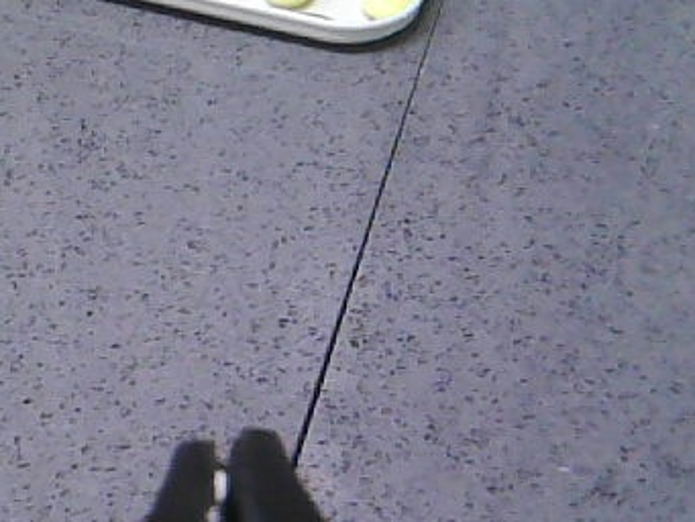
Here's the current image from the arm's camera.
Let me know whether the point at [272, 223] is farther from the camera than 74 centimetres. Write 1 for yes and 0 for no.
0

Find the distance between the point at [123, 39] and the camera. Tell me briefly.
Approximately 42.8 centimetres.

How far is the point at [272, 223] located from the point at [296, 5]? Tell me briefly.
Best guess: 13.5 centimetres.

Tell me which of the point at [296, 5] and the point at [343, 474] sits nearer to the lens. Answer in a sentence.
The point at [343, 474] is closer.

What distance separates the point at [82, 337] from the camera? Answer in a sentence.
I'd estimate 31.2 centimetres.

